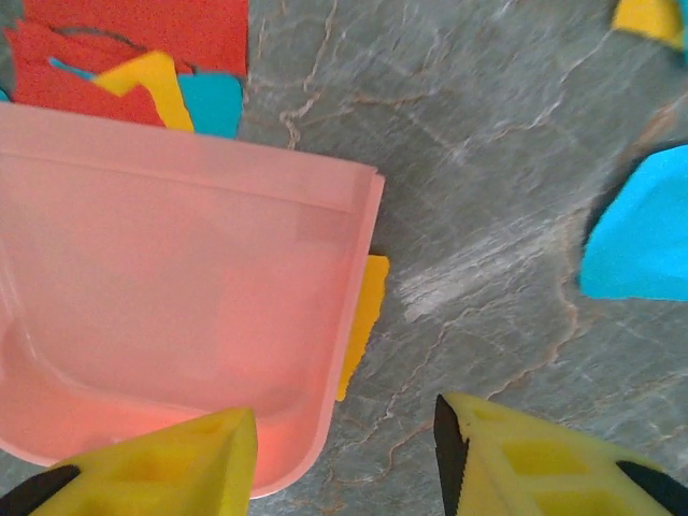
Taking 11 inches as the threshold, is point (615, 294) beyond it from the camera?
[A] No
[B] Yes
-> [A]
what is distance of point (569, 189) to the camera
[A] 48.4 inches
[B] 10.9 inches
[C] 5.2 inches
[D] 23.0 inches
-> [C]
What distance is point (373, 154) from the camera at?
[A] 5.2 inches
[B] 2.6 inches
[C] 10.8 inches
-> [A]
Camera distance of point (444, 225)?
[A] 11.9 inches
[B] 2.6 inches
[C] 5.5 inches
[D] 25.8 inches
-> [C]
